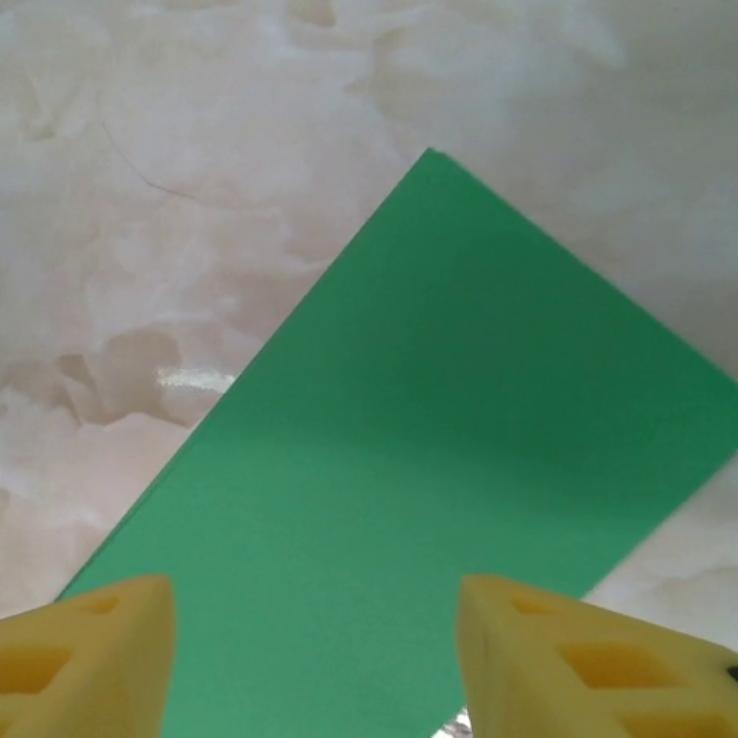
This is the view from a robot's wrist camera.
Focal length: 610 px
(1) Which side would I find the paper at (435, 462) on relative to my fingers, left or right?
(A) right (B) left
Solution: A
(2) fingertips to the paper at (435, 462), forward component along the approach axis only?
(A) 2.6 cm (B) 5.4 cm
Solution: B
